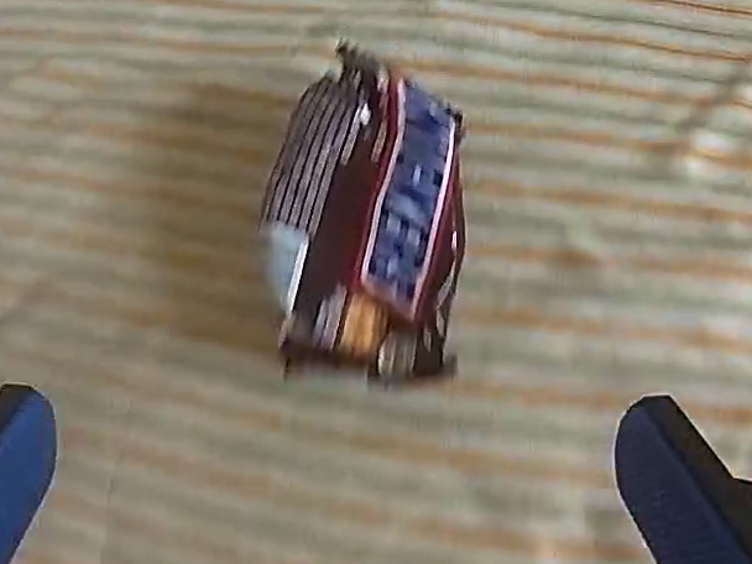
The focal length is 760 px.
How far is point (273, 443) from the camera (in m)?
0.178
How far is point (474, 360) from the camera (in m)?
0.179
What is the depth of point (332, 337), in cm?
17.3
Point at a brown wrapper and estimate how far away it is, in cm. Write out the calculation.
Position in the image: (367, 229)
Opposite edges: (348, 368), (382, 61)
Size in pixels = √((382 - 348)² + (368 - 61)²) = 309 px
True size ≈ 7.5 cm
Distance from the camera = focal length × true size / size in pixels = 760 × 7.5 / 309 = 18.4 cm
